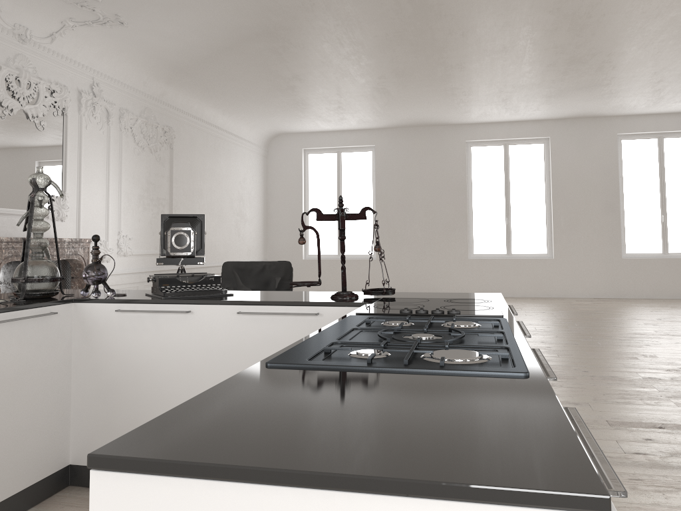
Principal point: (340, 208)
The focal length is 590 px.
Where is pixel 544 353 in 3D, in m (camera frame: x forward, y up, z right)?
(6.08, -1.50, 2.11)

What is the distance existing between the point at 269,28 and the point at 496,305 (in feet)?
19.0

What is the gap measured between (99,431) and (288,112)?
9485mm

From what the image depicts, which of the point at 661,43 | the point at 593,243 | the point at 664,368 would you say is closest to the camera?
the point at 664,368

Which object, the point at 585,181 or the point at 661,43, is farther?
the point at 585,181

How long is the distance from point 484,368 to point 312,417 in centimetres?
43

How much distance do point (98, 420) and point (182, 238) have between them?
384 centimetres

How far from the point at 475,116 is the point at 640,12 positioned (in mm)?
5479

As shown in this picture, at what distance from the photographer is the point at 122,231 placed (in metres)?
8.21

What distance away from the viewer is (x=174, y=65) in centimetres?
870

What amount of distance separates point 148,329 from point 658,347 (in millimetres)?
5737

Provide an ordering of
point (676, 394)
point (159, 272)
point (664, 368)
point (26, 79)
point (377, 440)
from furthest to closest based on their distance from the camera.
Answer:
point (159, 272) > point (26, 79) > point (664, 368) > point (676, 394) > point (377, 440)

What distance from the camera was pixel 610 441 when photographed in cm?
336

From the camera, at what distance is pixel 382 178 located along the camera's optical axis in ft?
44.2

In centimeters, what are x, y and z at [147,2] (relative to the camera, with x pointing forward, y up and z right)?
(646, 226, -211)

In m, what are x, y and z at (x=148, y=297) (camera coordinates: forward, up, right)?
(2.86, -0.43, -0.93)

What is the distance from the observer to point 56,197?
7000 mm

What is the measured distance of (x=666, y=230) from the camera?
12214mm

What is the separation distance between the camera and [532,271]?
12628 mm

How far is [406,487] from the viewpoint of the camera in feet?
2.01

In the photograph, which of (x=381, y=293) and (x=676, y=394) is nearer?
(x=381, y=293)

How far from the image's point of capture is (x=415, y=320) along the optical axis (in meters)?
1.81
